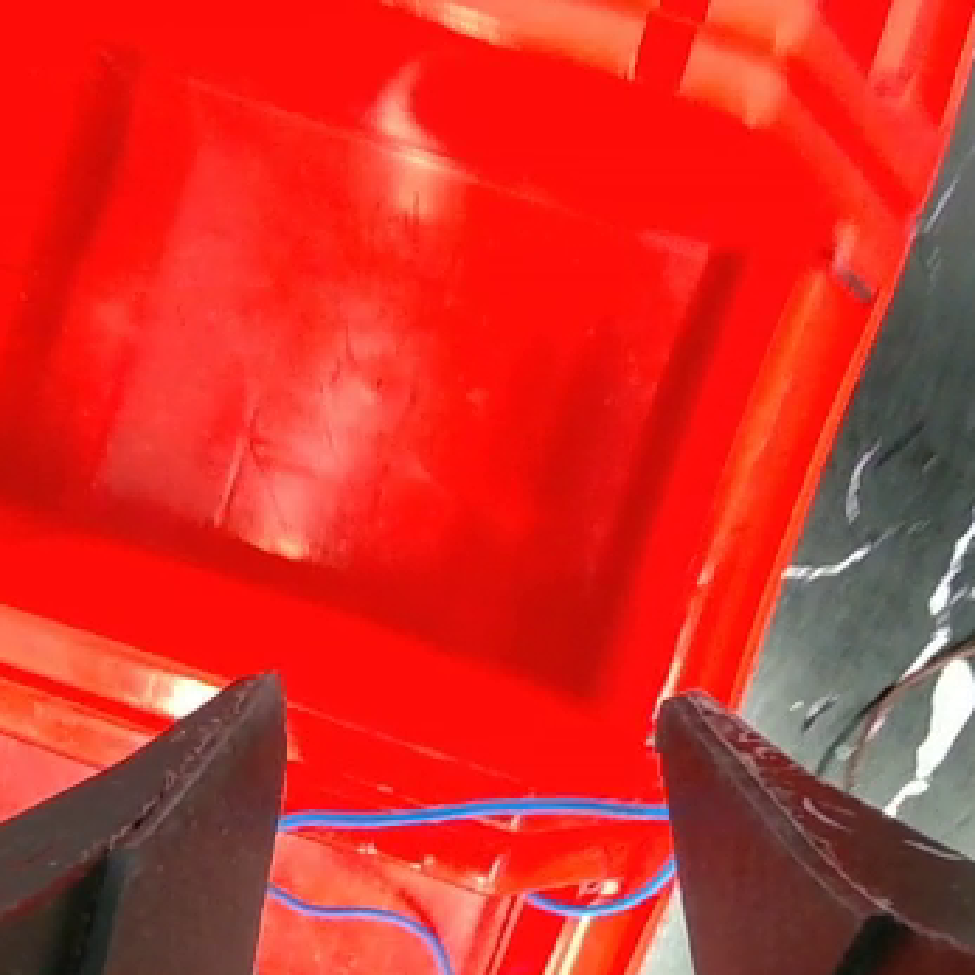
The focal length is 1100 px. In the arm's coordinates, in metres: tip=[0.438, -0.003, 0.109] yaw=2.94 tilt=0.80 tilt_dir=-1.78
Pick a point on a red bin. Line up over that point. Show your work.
Red bin: pixel (352, 394)
Going straight down, the gripper lands at: (477, 631)
Offset right in the picture ≈ -0.028 m
Offset up in the picture ≈ 0.051 m
Picture right, in the arm's axes = (cos(yaw), sin(yaw)) = (cos(2.94), sin(2.94)) = (-0.980, 0.200)
Picture up, in the arm's axes = (-sin(yaw), cos(yaw)) = (-0.200, -0.980)
Move = offset right × picture right + offset up × picture up = -0.028 × (-0.980, 0.200) + 0.051 × (-0.200, -0.980) = (0.017, -0.056) m
New position = tip + move = (0.438, -0.003) + (0.017, -0.056) = (0.455, -0.059) m
Length of the move = √(0.017² + (-0.056)²) = 0.059 m
Lined up before moving (within 0.02 m)? 0.059 ≥ 0.02, so no
